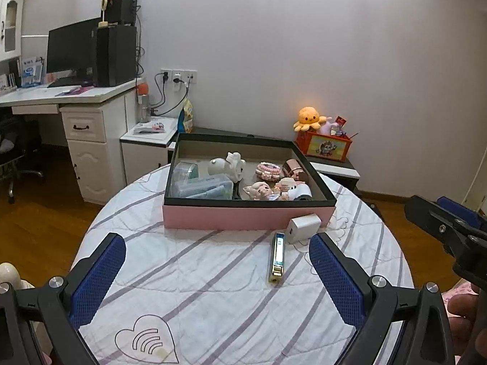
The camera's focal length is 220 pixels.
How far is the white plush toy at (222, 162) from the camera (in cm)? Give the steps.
True span: about 6.3 cm
Edge pixels: (212, 159), (243, 170)
Span in the image = sqrt((243 - 212)^2 + (170 - 159)^2) = 33 px
Distance from the camera = focal length * true span / span in the image = 220 * 6.3 / 33 = 42.0 cm
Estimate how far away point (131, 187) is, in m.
0.402
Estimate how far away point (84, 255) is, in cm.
25.5
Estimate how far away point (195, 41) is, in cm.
122.9
